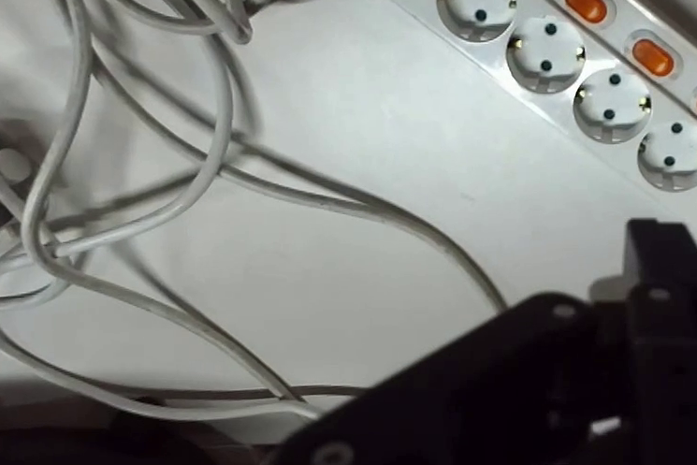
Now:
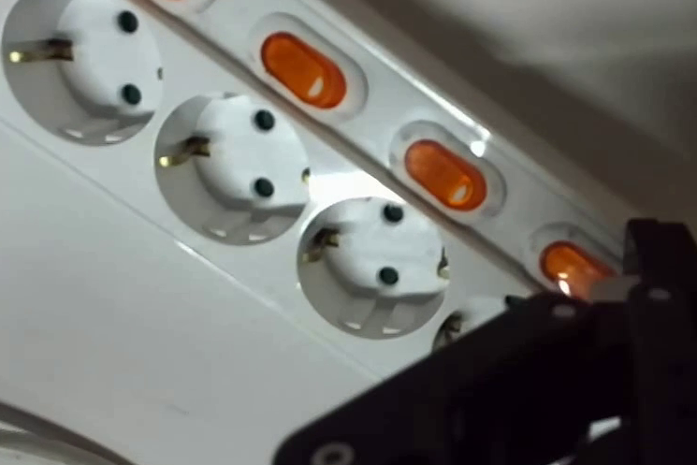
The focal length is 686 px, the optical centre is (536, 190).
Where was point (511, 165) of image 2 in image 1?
[686, 52]
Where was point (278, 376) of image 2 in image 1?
[528, 177]
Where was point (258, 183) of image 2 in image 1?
[543, 63]
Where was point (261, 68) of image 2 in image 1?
[563, 2]
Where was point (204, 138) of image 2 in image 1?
[517, 39]
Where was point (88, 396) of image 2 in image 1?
[418, 188]
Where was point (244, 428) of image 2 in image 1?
[505, 208]
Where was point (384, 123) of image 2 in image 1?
[623, 30]
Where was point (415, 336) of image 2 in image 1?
[630, 142]
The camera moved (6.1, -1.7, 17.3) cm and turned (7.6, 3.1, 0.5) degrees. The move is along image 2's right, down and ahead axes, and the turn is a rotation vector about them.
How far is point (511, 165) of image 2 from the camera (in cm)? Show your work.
Match in image 1: (686, 52)
Lens distortion: small
Without the rotation = (686, 52) rotated by (-7.6, -3.1, -0.5) degrees = (644, 145)
Disparity in x = 644 − 511 = 133 px
Pixels from centre = 644 − 536 = 108 px
Depth = (focal length × move right − pixels from centre × move ahead) / disparity = (686 × 6.1 − 108 × 17.3) / 133 = (4184.6 − 1868.4) / 133 = 2316.2 / 133 = 17.4 cm
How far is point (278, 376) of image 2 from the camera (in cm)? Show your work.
Match in image 1: (528, 177)
Lens distortion: small
Without the rotation = (528, 177) rotated by (-7.6, -3.1, -0.5) degrees = (491, 269)
Disparity in x = 491 − 278 = 213 px
Pixels from centre = 491 − 536 = -45 px
Depth = (focal length × move right − pixels from centre × move ahead) / disparity = (686 × 6.1 − (-45) × 17.3) / 213 = (4184.6 − (-778.5)) / 213 = 4963.1 / 213 = 23.3 cm
